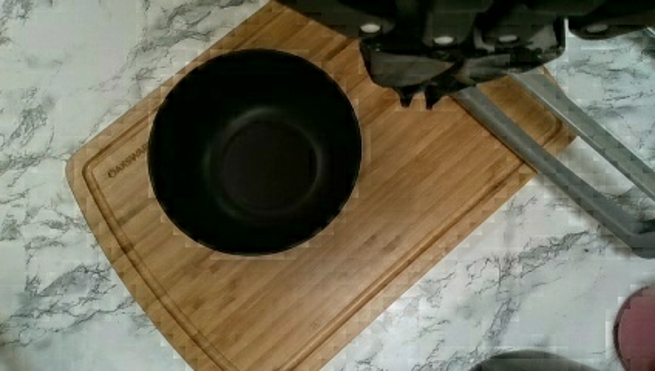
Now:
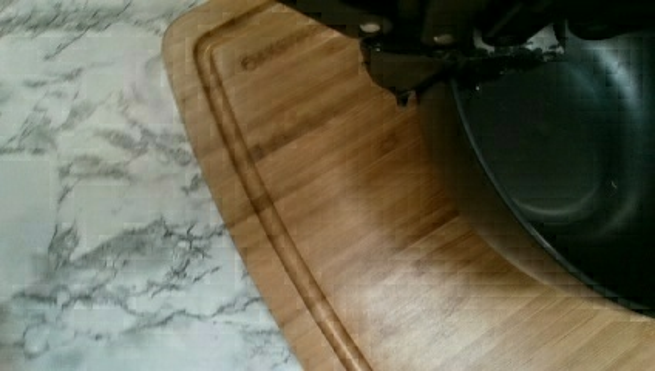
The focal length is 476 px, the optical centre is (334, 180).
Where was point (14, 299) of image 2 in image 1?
[10, 318]
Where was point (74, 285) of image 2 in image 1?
[41, 305]
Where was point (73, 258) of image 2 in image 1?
[38, 292]
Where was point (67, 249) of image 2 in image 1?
[35, 288]
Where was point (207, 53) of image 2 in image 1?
[90, 172]
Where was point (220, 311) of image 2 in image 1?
[118, 307]
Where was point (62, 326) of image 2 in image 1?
[38, 328]
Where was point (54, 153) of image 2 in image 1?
[21, 238]
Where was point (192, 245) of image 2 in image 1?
[100, 275]
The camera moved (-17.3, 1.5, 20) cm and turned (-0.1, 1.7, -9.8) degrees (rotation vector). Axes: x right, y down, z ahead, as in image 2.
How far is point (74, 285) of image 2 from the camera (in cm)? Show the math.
Same point in image 1: (41, 305)
Lens distortion: small
With the camera's turn undone = (41, 305) rotated by (0.1, -1.7, 9.8) degrees = (4, 253)
Parallax in x = 4 - 74 = -70 px
Pixels from centre = 4 - 334 = -330 px
Depth = (focal length × move right - pixels from centre × move ahead) / parallax = (476 × (-17.3) - (-330) × 20) / (-70) = (-8234.8 - (-6600)) / (-70) = -1634.8 / (-70) = 23.4 cm
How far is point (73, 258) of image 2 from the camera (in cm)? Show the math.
Same point in image 1: (38, 292)
Lens distortion: small
With the camera's turn undone = (38, 292) rotated by (0.1, -1.7, 9.8) degrees = (3, 239)
Parallax in x = 3 - 73 = -70 px
Pixels from centre = 3 - 334 = -331 px
Depth = (focal length × move right - pixels from centre × move ahead) / parallax = (476 × (-17.3) - (-331) × 20) / (-70) = (-8234.8 - (-6620)) / (-70) = -1614.8 / (-70) = 23.1 cm
